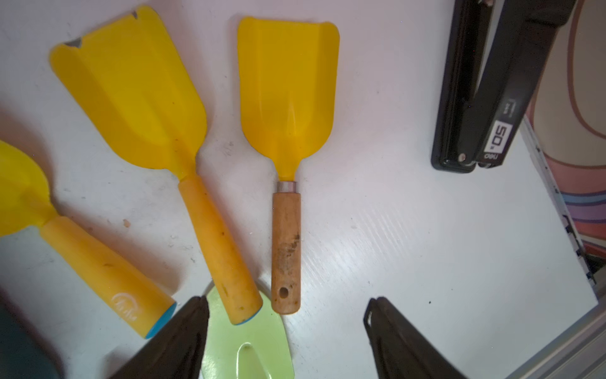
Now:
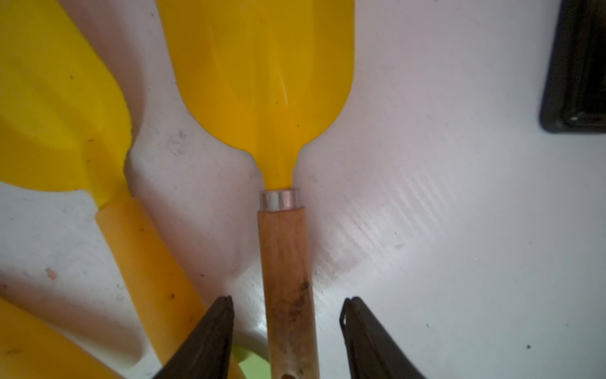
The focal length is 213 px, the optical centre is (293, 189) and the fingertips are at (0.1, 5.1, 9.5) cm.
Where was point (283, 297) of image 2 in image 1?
[285, 241]
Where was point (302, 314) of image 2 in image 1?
[294, 253]
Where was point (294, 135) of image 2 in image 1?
[297, 152]
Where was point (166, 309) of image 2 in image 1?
[219, 240]
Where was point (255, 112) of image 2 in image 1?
[279, 137]
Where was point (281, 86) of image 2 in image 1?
[294, 125]
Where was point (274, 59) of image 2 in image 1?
[292, 111]
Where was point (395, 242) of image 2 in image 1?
[351, 224]
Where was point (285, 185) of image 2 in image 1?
[290, 178]
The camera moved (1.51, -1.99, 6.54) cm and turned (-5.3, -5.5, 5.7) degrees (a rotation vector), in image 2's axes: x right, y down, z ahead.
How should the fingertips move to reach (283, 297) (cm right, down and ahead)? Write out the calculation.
In image 1: (285, 241)
Lens distortion: small
With the camera's turn undone = (285, 241) rotated by (5.3, 5.5, -5.7) degrees = (310, 220)
Shift in y = 220 - 297 = -77 px
Pixels from centre = 220 - 189 = 31 px
Depth = (focal length × move down - pixels from centre × move ahead) / shift = (213 × (-1.99) - 31 × 6.54) / (-77) = (-423.87 - 202.74) / (-77) = -626.61 / (-77) = 8.1 cm
Right of the camera ≈ -0.4 cm
Down from the camera ≈ 3.9 cm
From the fingertips = (right, down, depth) - fingertips = (-0.4, 3.9, 8.1) - (0.1, 5.1, 9.5) = (-0.5, -1.2, -1.4) cm
Would closing now pinch that exact spot? maybe
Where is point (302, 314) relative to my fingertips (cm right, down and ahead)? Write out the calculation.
In image 1: (294, 253)
Lens distortion: small
With the camera's turn undone = (294, 253) rotated by (5.3, 5.5, -5.7) degrees = (320, 231)
Shift in y = 231 - 314 = -83 px
Pixels from centre = 231 - 189 = 42 px
Depth = (focal length × move down - pixels from centre × move ahead) / shift = (213 × (-1.99) - 42 × 6.54) / (-83) = (-423.87 - 274.68) / (-83) = -698.55 / (-83) = 8.4 cm
Right of the camera ≈ 0.4 cm
Down from the camera ≈ 4.6 cm
From the fingertips = (right, down, depth) - fingertips = (0.4, 4.6, 8.4) - (0.1, 5.1, 9.5) = (0.3, -0.5, -1.1) cm
Would closing now pinch that exact spot? yes
